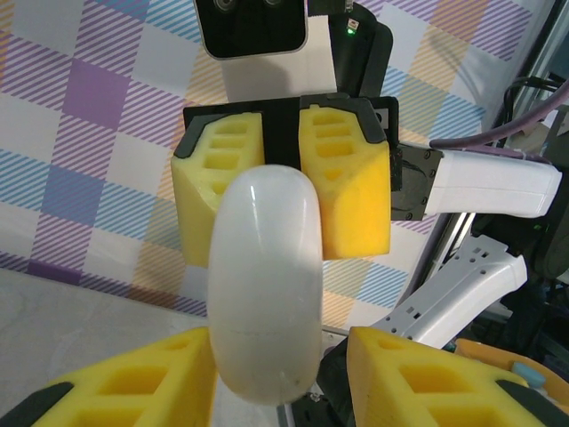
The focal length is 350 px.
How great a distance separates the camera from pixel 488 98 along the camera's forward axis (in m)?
0.65

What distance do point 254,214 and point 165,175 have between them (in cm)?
58.2

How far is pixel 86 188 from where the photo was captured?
59.5 cm

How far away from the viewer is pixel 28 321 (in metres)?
0.46

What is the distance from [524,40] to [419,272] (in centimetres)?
47.3

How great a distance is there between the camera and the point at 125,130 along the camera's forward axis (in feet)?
1.90

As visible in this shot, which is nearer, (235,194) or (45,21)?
(235,194)

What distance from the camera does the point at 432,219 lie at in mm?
697

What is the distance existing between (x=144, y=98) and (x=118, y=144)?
0.09 metres

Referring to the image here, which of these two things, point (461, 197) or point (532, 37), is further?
point (532, 37)

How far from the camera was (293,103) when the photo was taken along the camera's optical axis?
0.473 feet

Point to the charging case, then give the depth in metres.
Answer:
(267, 294), 0.057 metres

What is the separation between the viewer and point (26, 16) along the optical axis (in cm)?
51.5

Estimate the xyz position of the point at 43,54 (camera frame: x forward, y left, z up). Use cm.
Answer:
(53.2, 36.4, 24.6)

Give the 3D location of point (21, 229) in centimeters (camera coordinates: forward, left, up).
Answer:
(59.6, 44.5, -2.5)

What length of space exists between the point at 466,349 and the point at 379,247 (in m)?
0.76

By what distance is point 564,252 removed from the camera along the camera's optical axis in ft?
1.20

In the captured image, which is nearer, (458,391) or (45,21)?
(458,391)
